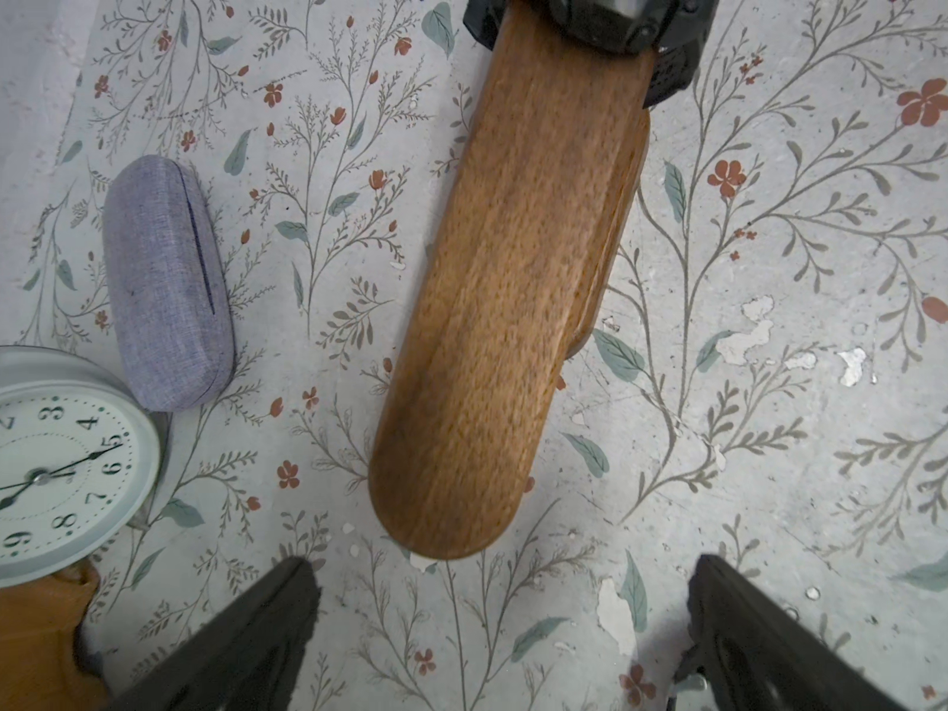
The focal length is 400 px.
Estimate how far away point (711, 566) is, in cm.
9.3
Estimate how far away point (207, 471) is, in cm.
25.0
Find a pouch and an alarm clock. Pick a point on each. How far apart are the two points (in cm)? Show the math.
Pouch: at (162, 255), depth ~ 22.6 cm
Alarm clock: at (63, 435), depth ~ 20.6 cm
Difference in the image plane ~ 9.8 cm
Depth difference = 22.6 - 20.6 = 2.0 cm
Straight-line distance = sqrt(difference in the image plane**2 + depth difference**2) = sqrt(9.8**2 + 2.0**2) = 10.0 cm
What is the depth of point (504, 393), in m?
0.118
